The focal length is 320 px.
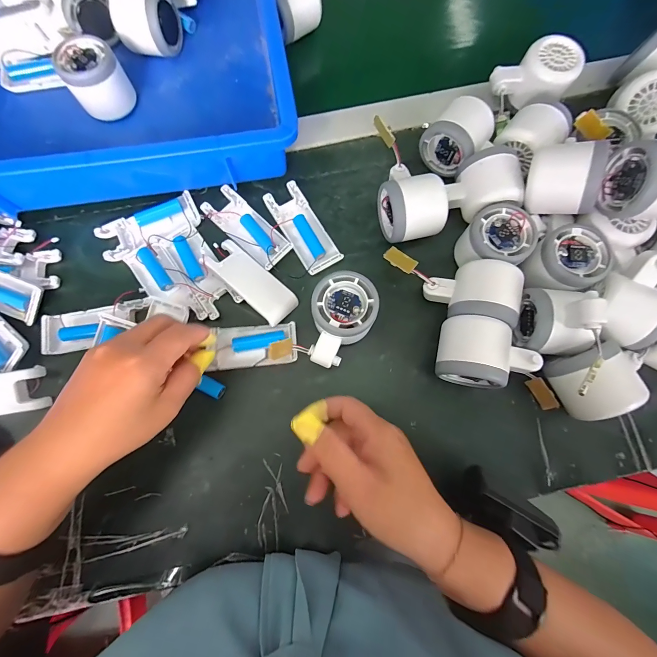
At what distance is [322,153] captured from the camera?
1.240 ft

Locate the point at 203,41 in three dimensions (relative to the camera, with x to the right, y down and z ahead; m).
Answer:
(-0.153, -0.352, 0.396)

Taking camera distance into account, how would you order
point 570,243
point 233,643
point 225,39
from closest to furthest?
point 233,643 → point 570,243 → point 225,39

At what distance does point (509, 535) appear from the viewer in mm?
229

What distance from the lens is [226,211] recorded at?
1.152 ft

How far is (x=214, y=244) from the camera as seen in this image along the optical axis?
34.2 centimetres

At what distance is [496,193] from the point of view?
0.306 meters

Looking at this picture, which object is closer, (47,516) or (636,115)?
(47,516)

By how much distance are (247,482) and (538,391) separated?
11.30 inches

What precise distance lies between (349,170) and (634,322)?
12.30 inches

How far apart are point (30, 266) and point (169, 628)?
0.355 m

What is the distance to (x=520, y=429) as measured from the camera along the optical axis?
304 mm

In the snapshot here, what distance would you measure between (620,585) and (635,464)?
91.5 cm

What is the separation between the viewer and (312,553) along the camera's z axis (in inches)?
10.46

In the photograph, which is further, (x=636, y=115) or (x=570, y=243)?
(x=636, y=115)

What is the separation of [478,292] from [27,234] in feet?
1.502

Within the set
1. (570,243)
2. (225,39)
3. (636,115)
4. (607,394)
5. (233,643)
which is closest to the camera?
(233,643)

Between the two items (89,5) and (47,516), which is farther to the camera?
(89,5)

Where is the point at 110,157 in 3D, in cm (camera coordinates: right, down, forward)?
(-19.2, -15.1, 28.5)

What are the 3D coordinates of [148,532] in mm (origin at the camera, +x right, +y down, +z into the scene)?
(-161, 183, 289)

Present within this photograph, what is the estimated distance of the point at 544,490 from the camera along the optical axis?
0.292 metres

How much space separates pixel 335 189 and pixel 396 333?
6.97 inches

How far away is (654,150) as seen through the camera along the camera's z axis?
0.246 m
